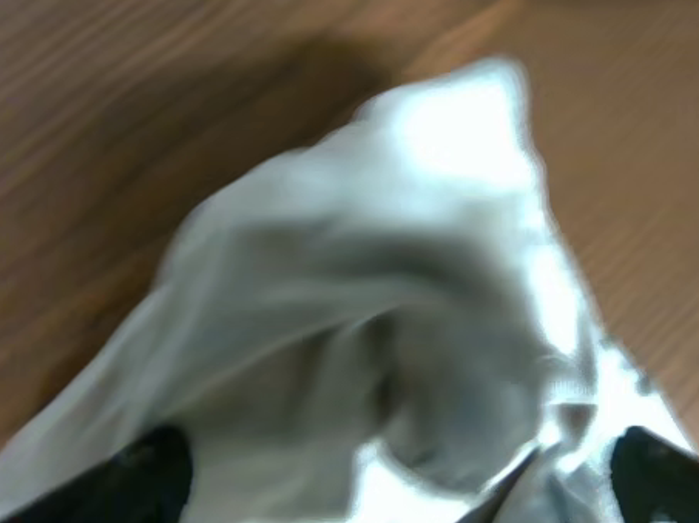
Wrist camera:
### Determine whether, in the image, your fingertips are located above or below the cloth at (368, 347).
In the image, the fingertips are below the cloth at (368, 347).

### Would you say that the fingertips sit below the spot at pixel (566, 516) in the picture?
No.

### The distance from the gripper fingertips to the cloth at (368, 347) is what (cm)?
The cloth at (368, 347) is 4.8 centimeters away.

